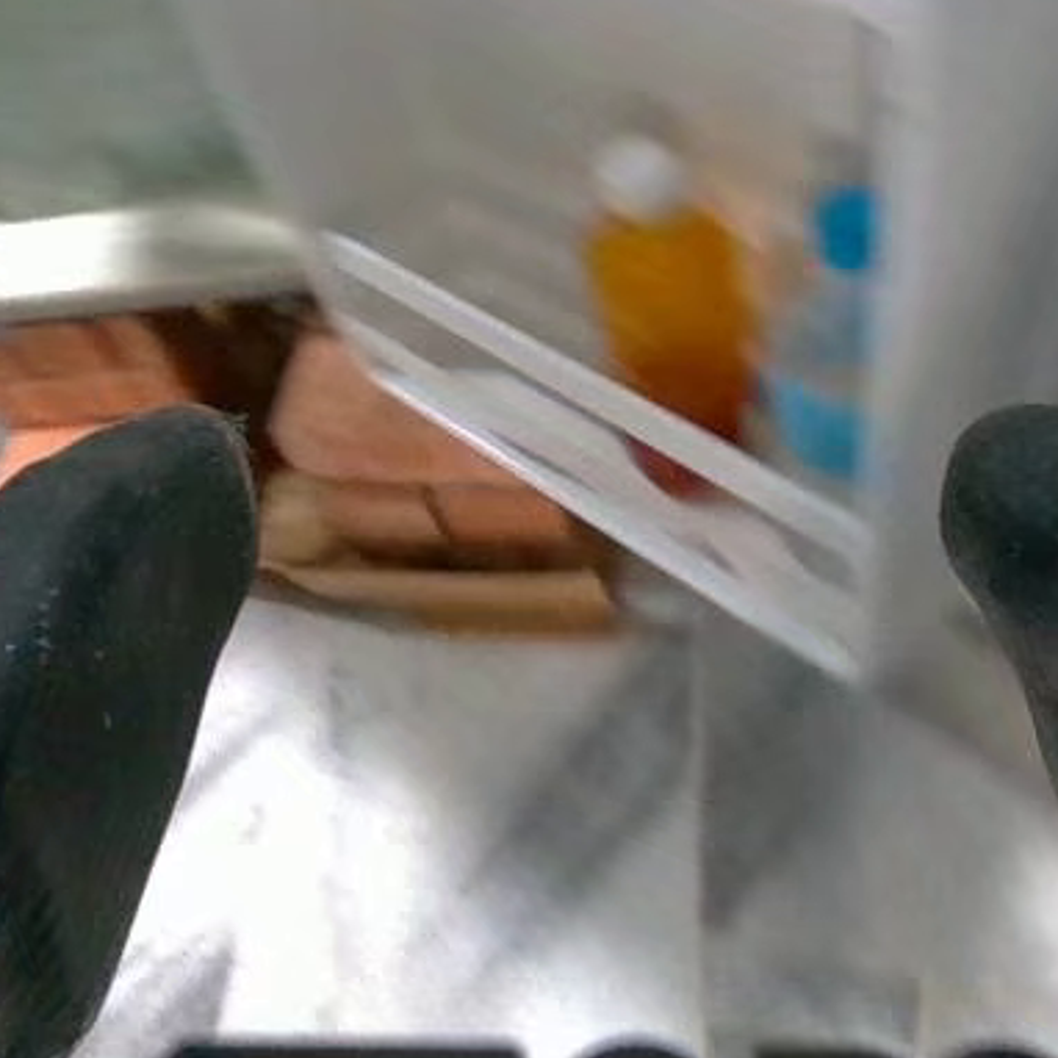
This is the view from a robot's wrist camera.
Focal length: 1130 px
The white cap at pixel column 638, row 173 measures 3.7cm across.
